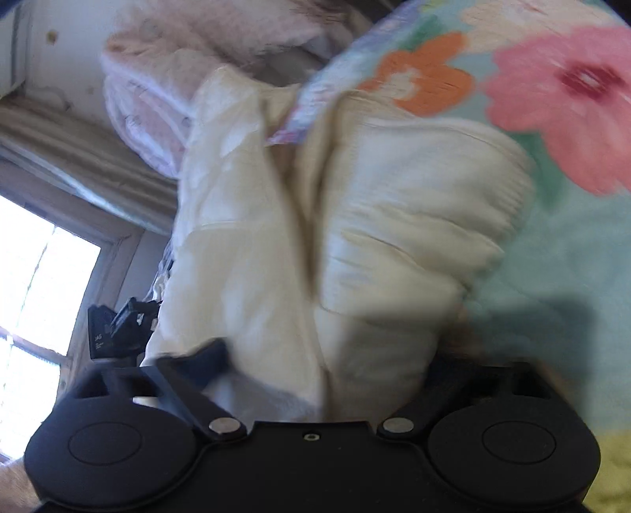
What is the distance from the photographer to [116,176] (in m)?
1.181

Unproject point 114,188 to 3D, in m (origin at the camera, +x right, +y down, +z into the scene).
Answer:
(-0.932, -0.433, 1.162)

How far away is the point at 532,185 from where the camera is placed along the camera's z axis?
0.096 metres

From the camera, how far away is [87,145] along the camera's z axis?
1104 mm

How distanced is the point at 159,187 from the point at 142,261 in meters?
0.405

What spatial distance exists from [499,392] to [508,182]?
0.079 m

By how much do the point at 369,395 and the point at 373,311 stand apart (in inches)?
1.21

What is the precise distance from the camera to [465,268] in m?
0.093

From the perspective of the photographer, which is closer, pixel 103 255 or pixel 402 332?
pixel 402 332

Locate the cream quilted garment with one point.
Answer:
[355, 237]

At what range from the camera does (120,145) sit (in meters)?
1.233

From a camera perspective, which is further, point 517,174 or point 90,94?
point 90,94

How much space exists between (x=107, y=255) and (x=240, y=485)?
171.2 centimetres

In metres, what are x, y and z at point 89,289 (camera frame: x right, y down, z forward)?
(-1.155, 0.060, 1.253)

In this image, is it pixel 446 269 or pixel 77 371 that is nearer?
pixel 446 269

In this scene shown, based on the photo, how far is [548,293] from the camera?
7.9 centimetres

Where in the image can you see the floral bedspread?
[572, 257]

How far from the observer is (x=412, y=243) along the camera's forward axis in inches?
3.81

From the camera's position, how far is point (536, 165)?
97 millimetres
